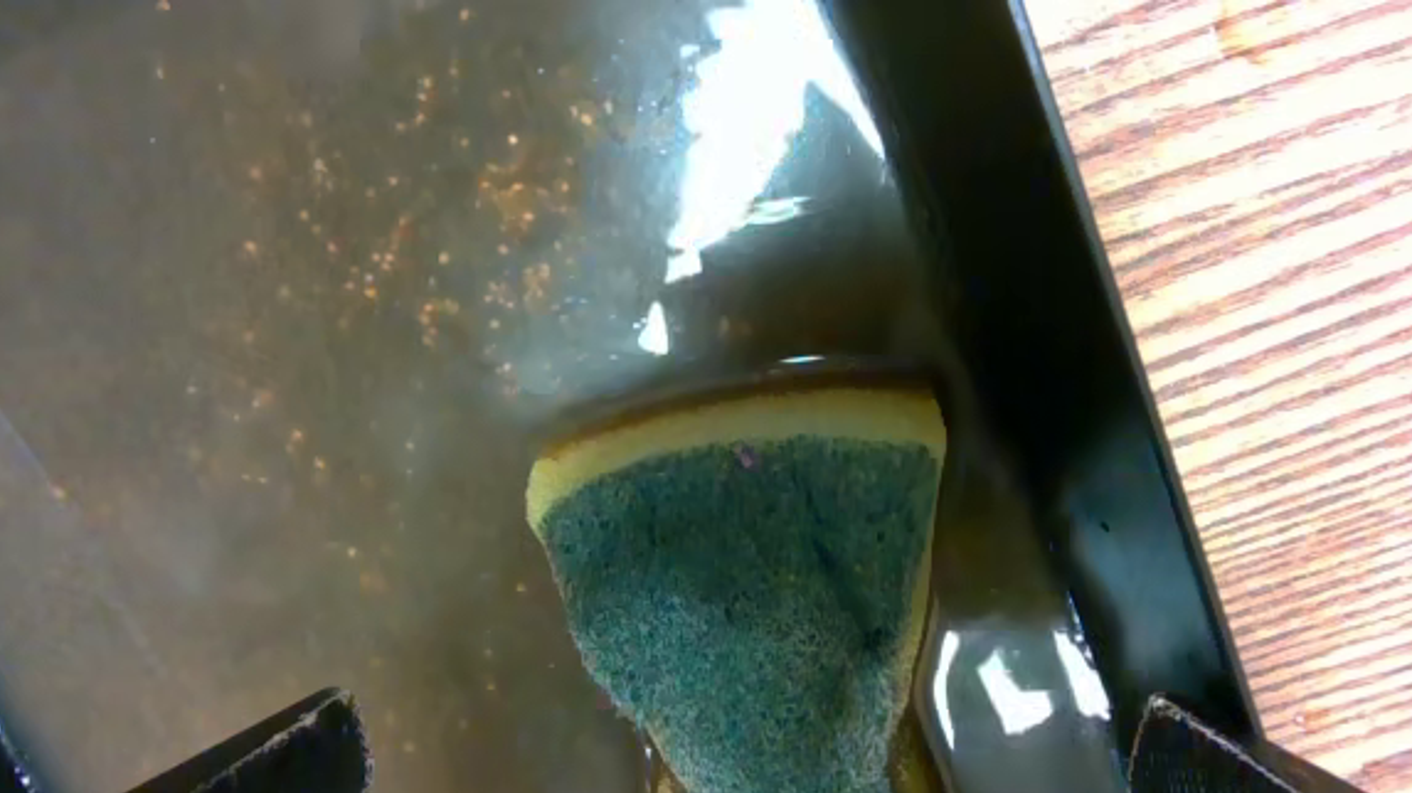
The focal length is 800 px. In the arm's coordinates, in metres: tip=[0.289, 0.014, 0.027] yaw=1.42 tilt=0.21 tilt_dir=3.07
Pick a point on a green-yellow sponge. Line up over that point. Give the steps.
Green-yellow sponge: at (745, 579)
Going straight down, the gripper lands at: (745, 733)
Offset right in the picture ≈ 0.000 m
Offset up in the picture ≈ 0.018 m
Picture right, in the arm's axes = (cos(yaw), sin(yaw)) = (cos(1.42), sin(1.42)) = (0.150, 0.989)
Picture up, in the arm's axes = (-sin(yaw), cos(yaw)) = (-0.989, 0.150)
Move = offset right × picture right + offset up × picture up = 0.000 × (0.150, 0.989) + 0.018 × (-0.989, 0.150) = (-0.018, 0.003) m
New position = tip + move = (0.289, 0.014) + (-0.018, 0.003) = (0.271, 0.017) m
Distance to move = √((-0.018)² + 0.003²) = 0.018 m
Lined up to begin with (within 0.02 m)? 0.018 < 0.02, so yes
